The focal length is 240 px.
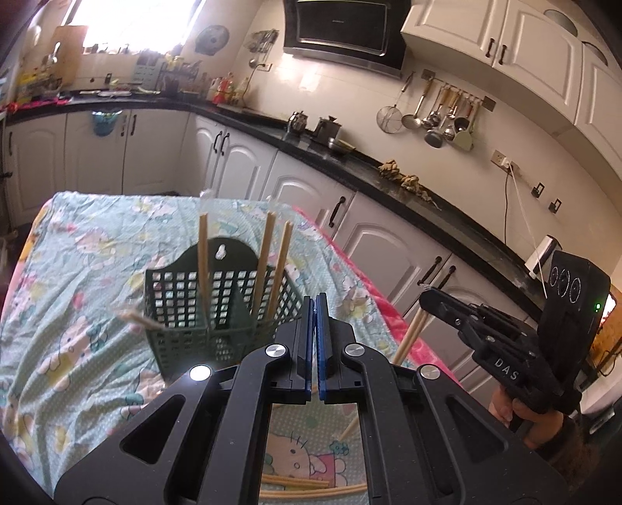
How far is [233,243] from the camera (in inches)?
10.02

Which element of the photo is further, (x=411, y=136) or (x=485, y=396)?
(x=411, y=136)

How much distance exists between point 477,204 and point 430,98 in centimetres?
62.6

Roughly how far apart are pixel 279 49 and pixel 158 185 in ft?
4.529

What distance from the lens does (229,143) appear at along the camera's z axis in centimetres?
110.1

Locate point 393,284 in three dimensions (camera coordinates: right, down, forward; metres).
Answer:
(0.297, 0.132, 0.819)

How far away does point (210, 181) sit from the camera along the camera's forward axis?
1254 millimetres

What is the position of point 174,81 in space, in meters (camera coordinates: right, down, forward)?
(-1.040, -1.270, 1.279)

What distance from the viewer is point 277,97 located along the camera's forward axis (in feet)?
4.918

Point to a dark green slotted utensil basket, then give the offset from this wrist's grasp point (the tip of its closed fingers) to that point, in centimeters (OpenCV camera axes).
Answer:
(218,307), offset (-12.2, 4.5, 16.3)

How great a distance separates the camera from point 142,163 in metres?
1.171

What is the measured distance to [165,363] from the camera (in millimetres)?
211

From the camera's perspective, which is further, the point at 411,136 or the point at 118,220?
the point at 411,136

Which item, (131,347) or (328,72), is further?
(328,72)

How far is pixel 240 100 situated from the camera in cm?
156.0

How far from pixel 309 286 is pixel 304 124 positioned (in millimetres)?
1084

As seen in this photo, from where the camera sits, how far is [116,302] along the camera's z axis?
0.266 m

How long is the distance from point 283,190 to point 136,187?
1064 millimetres

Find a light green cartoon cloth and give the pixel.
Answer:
(86, 241)
